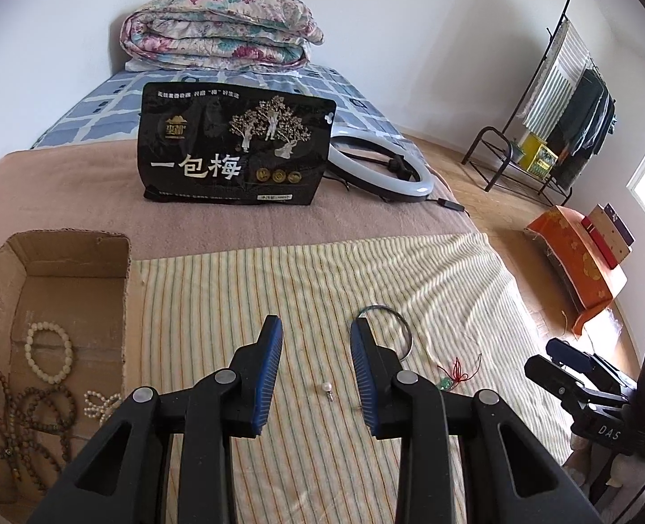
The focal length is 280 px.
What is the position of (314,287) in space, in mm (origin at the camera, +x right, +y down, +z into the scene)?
(-8, 27, 290)

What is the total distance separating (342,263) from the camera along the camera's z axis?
0.324 m

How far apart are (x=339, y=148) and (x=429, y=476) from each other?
0.536m

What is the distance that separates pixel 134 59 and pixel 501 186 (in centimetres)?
222.3

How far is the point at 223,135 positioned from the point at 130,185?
159 millimetres

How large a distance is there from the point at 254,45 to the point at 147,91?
78.4 centimetres

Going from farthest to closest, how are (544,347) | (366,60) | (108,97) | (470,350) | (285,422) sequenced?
(366,60)
(108,97)
(544,347)
(470,350)
(285,422)

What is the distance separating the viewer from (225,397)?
70mm

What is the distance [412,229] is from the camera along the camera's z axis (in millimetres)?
418

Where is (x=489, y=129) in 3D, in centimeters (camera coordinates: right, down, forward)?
(114.1, -88.7, 146.5)

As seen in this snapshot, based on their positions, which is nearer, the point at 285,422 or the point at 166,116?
the point at 285,422

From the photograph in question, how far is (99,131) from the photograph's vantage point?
14.61 inches

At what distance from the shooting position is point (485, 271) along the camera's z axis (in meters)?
0.406

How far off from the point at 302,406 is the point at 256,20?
3.411 feet

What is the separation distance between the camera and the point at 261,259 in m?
0.292

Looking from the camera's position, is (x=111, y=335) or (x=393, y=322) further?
(x=393, y=322)

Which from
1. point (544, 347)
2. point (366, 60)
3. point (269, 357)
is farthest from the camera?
point (366, 60)

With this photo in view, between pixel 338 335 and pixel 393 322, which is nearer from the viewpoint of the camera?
pixel 338 335

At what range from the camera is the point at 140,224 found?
0.894ft

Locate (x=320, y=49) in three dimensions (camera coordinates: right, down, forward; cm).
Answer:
(-0.1, -115.0, 117.2)

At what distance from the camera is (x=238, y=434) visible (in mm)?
65

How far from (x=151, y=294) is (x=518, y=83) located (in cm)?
253.0

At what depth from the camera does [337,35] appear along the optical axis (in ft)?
3.668
